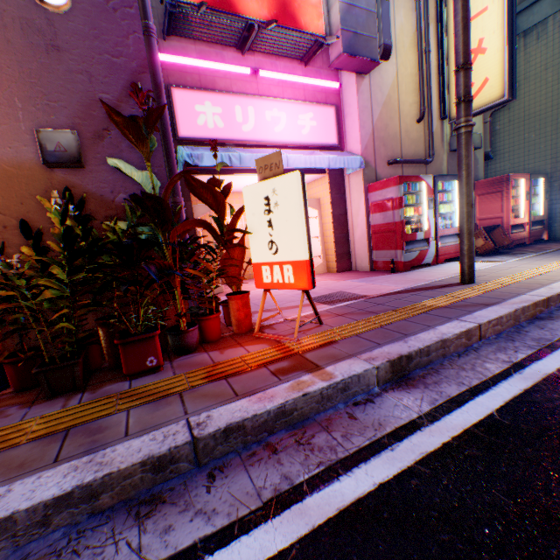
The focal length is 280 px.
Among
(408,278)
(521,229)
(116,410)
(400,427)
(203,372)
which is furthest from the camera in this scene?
(521,229)

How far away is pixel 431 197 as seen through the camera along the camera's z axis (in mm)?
6434

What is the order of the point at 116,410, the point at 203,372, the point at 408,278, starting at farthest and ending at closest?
the point at 408,278
the point at 203,372
the point at 116,410

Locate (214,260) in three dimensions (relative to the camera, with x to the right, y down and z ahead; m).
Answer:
(-0.72, -0.22, 3.09)

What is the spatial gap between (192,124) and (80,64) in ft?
8.95

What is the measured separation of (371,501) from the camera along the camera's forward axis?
1.31 metres

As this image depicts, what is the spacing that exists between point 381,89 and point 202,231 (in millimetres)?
5636

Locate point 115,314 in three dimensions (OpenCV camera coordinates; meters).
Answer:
(-1.58, 0.33, 2.68)

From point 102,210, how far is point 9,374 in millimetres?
1695

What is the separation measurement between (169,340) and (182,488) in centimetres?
158

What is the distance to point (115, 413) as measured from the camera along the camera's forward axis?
1.93m

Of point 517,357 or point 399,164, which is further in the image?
point 399,164

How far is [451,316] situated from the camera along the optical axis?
3062 millimetres

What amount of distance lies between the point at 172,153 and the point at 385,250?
4.85m

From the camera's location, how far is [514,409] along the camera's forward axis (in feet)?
5.95

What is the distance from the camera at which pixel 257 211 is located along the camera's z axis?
3121 millimetres

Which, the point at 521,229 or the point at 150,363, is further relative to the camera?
the point at 521,229

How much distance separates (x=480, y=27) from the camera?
6461mm

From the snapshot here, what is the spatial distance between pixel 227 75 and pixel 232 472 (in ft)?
21.8

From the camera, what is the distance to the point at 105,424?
1812 mm

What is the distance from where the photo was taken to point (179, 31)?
198 inches

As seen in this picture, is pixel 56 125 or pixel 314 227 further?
pixel 314 227

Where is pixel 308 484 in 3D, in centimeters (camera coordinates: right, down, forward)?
(15, 105, 144)
